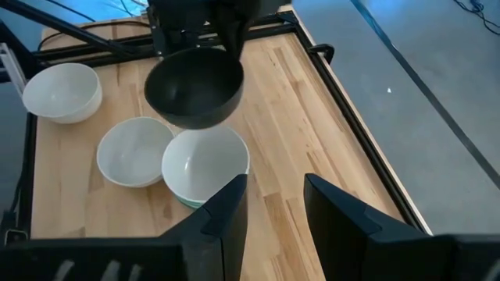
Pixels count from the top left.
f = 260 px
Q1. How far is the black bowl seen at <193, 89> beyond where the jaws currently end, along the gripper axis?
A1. 33.1 centimetres

